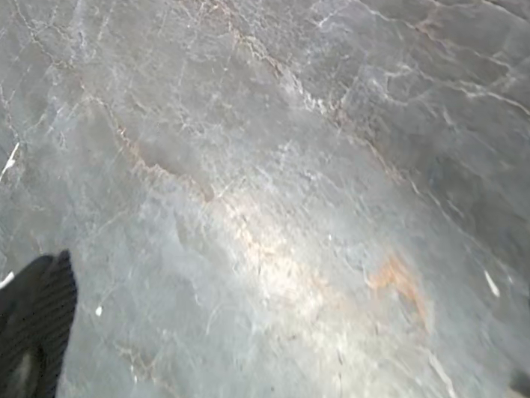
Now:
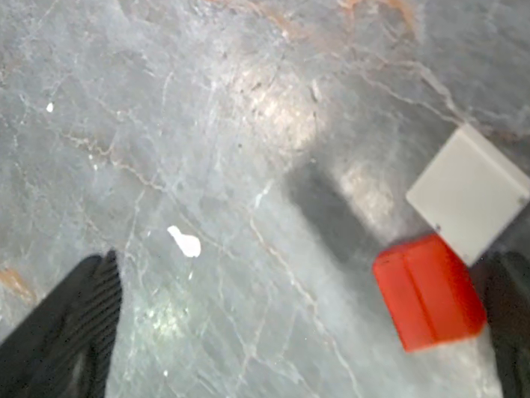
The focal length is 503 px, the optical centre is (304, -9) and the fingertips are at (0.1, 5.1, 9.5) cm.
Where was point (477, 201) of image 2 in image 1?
out of view
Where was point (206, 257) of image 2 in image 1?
out of view
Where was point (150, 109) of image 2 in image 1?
[194, 335]
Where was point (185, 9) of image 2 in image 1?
[235, 252]
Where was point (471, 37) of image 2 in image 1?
[470, 339]
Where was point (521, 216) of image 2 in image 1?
out of view
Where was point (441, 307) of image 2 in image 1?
out of view
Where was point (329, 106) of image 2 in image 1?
[352, 370]
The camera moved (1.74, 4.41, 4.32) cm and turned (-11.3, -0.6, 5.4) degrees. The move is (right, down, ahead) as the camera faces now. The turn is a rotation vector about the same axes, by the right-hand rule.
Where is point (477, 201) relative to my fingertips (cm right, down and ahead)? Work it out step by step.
Match in image 1: out of view, so can't triangulate
Depth by eye ≈ 9.7 cm
Right of the camera ≈ 3.3 cm
Down from the camera ≈ 3.8 cm
Offset = (right, down, depth) − fingertips = (3.3, 3.8, 9.7) − (0.1, 5.1, 9.5) = (3.2, -1.3, 0.2) cm
Is that point where the fingertips would close? maybe
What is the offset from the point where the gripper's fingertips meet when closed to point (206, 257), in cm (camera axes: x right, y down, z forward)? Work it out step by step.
Match in image 1: out of view, so can't triangulate
Depth by eye ≈ 13.3 cm
Right of the camera ≈ -2.6 cm
Down from the camera ≈ 6.6 cm
Offset = (right, down, depth) − fingertips = (-2.6, 6.6, 13.3) − (0.1, 5.1, 9.5) = (-2.7, 1.5, 3.8) cm
Is that point where the fingertips would close? no
